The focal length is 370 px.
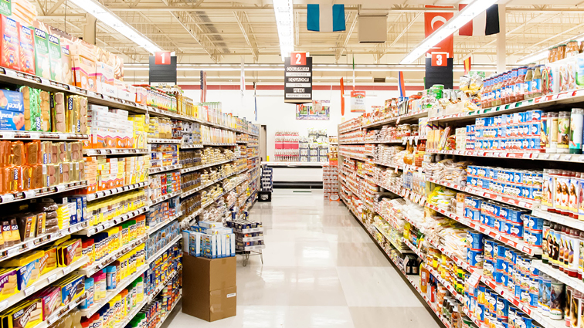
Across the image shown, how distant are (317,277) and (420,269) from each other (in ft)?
5.04

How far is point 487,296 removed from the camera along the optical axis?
3.07 metres

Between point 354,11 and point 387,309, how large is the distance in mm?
9852

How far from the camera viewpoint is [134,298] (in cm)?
332

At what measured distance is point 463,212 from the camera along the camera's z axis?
11.9 feet

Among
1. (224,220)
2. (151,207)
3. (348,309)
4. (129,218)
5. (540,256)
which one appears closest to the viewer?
(540,256)

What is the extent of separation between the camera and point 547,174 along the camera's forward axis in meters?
2.37

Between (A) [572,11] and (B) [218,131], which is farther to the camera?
(A) [572,11]

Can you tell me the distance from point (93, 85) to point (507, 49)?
19.2 metres

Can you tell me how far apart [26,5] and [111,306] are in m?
2.18

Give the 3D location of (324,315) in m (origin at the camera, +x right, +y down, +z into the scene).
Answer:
(0.37, 1.76, 4.29)

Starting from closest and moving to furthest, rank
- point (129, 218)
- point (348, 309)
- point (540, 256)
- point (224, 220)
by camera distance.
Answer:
point (540, 256), point (129, 218), point (348, 309), point (224, 220)

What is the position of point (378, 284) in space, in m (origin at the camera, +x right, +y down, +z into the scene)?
(1.23, 1.71, 5.25)

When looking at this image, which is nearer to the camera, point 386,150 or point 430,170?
point 430,170

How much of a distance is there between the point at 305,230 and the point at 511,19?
1107 cm

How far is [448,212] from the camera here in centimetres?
390

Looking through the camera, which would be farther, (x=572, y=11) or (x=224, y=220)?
(x=572, y=11)

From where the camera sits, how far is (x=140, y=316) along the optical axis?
3471mm

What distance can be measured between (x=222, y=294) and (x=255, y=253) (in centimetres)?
224

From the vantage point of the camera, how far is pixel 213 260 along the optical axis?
160 inches

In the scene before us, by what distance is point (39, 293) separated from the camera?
7.06 feet

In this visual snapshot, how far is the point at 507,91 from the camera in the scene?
2789 millimetres

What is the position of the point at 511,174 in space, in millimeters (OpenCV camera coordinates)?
(1652, 82, 2791)
